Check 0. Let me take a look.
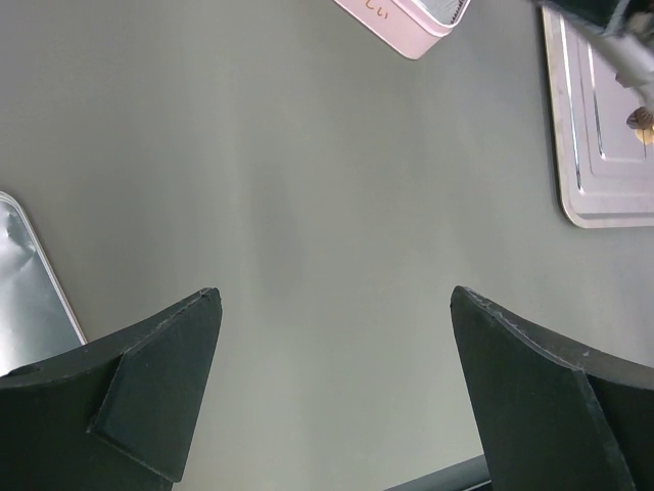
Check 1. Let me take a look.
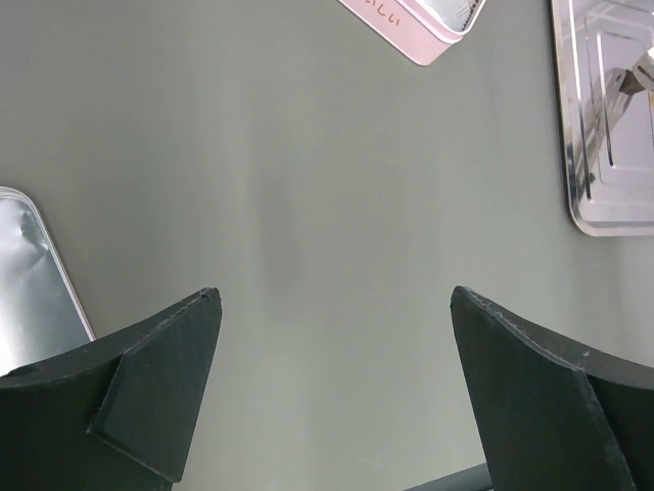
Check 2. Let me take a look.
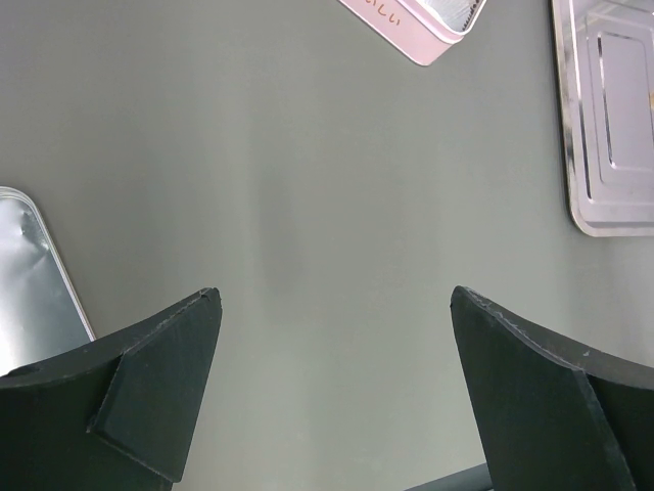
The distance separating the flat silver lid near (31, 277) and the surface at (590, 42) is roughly 63.5 centimeters.
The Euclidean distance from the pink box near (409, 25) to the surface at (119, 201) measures 29.4 centimeters.
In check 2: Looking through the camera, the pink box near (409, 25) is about 36.4 centimeters away.
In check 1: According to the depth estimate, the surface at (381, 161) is 37.7 centimeters from the camera.
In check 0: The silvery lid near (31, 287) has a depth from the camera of 26.5 centimeters.
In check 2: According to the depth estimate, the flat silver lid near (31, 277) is 27.1 centimeters from the camera.
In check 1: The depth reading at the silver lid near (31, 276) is 27.1 centimeters.
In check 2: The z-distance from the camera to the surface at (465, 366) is 13.3 centimeters.
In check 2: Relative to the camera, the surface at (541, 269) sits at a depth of 43.5 centimeters.
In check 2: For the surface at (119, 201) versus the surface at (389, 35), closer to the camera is the surface at (119, 201).
